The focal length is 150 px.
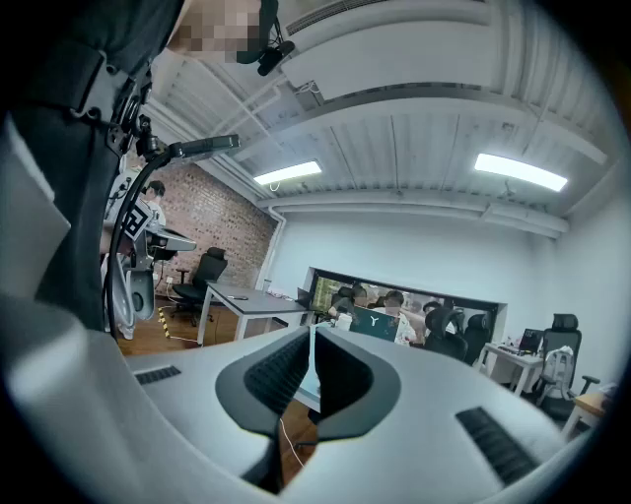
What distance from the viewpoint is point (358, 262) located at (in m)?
2.474

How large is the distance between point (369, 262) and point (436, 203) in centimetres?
133.5

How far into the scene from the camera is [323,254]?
2801 mm

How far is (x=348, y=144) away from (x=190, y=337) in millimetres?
3033

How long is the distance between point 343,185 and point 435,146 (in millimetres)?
1578

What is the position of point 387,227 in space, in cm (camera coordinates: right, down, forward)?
(126.6, -38.6, 238.2)

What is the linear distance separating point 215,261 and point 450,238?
3.645 meters

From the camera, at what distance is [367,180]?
223.2cm

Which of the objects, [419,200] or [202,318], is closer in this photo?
[202,318]

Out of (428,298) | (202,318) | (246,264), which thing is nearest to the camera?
(202,318)

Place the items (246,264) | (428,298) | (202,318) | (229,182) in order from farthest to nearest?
(246,264)
(229,182)
(428,298)
(202,318)

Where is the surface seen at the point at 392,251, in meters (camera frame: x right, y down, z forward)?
(1.278, 0.021, 2.248)

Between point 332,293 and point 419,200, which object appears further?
point 332,293

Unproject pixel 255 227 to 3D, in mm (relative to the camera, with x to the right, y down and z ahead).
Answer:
(-1266, -485, 3059)

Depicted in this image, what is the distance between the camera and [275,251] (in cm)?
311.4

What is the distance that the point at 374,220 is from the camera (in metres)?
2.533

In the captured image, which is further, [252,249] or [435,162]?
[252,249]

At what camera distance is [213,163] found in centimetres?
200.7

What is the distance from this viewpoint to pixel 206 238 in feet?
7.253

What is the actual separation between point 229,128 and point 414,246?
3118mm

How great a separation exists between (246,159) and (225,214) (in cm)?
106.7

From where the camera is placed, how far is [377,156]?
5.605 ft

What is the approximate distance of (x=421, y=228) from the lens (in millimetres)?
2102
